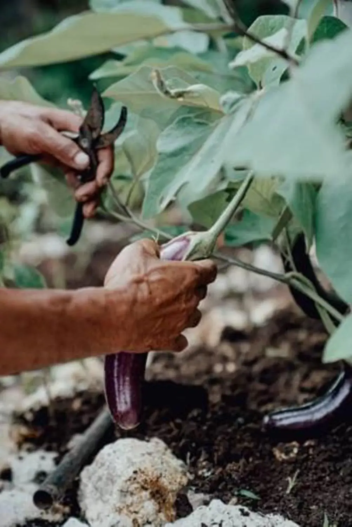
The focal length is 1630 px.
Query: How far does the camera sit from the purple eggplant at (134, 362)?
Result: Approximately 1.46 metres.
Query: How far does the camera sit from the plant stem at (236, 262)?
Result: Approximately 1.55 metres.
Query: How far does the camera sit from the black shear handle at (80, 205)?
Result: Approximately 1.65 metres.
Query: How far does the camera sit from pixel (206, 344)?
Result: Approximately 2.11 metres.
Query: How far does the camera sit from pixel (314, 450)?
Result: Approximately 1.61 metres.
Query: How far does the camera sit from pixel (162, 305)?
Result: Approximately 1.38 metres.
Query: Distance of pixel (335, 60) from the lens?
Result: Approximately 1.15 metres.
Query: How much distance lies between the purple eggplant at (134, 362) and pixel (314, 450), point to point?
Result: Approximately 0.25 metres.
